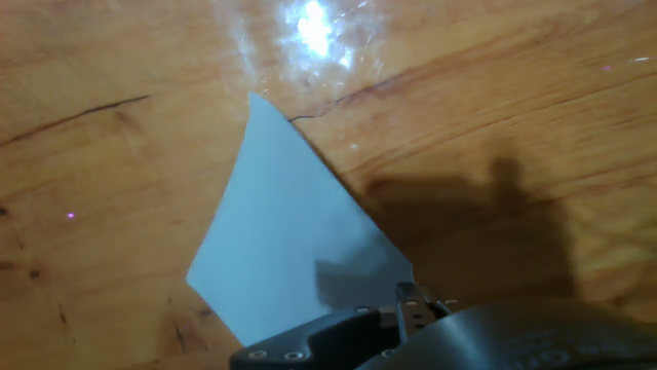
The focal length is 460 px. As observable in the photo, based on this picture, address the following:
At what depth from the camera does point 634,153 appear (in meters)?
0.460

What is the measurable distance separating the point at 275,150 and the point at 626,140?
34.5 centimetres

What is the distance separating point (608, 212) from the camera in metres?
0.473

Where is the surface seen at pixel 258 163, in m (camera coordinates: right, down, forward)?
(-0.076, -0.023, 0.458)

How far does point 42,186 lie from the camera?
0.469 meters

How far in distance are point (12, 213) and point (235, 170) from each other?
0.235m

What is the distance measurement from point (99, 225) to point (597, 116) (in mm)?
509

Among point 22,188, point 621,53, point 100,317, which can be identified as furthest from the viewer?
point 100,317

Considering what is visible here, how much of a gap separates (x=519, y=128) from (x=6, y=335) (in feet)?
1.912

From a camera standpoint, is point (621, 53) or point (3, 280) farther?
point (3, 280)

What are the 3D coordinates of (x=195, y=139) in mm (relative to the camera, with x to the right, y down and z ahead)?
(-138, -47, 460)

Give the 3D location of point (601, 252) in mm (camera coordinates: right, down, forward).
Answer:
(275, 68, 483)

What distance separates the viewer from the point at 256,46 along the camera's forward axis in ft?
1.444

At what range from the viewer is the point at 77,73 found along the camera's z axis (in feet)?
1.465

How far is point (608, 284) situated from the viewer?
0.491m

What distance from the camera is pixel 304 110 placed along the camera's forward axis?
1.485 ft

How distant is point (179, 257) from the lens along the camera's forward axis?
48.6 centimetres

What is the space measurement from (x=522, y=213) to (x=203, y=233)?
32.7 cm

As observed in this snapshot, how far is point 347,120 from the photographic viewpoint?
0.454 meters

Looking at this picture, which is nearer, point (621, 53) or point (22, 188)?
point (621, 53)

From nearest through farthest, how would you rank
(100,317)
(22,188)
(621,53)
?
(621,53) < (22,188) < (100,317)

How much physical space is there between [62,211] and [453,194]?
398 millimetres
